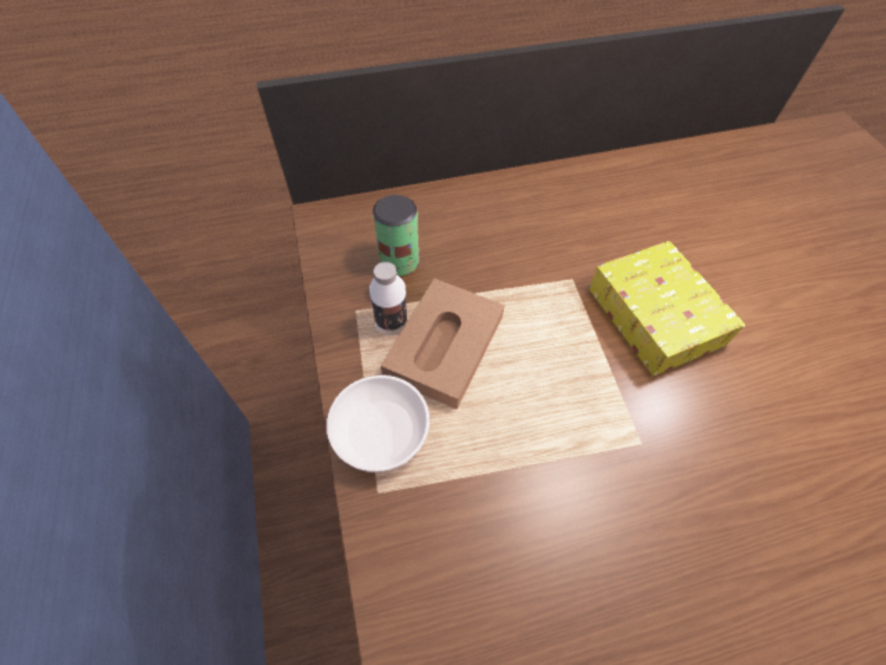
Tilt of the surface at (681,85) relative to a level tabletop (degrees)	90 deg
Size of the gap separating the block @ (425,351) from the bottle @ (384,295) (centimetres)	0.9 centimeters
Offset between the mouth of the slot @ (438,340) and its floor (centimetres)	2.3 centimeters
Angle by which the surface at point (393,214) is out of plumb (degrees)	90 deg
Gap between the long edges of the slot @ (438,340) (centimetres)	3.9 centimeters
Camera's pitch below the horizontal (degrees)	57 deg
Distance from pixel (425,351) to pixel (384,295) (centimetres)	10.8 centimeters
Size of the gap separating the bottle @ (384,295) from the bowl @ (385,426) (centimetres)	8.9 centimeters
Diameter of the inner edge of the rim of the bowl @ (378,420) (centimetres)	12.6 centimeters
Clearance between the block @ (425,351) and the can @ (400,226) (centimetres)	5.3 centimeters
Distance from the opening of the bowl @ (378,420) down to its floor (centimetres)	3.2 centimeters
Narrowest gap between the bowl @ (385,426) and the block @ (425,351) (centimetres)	0.8 centimeters
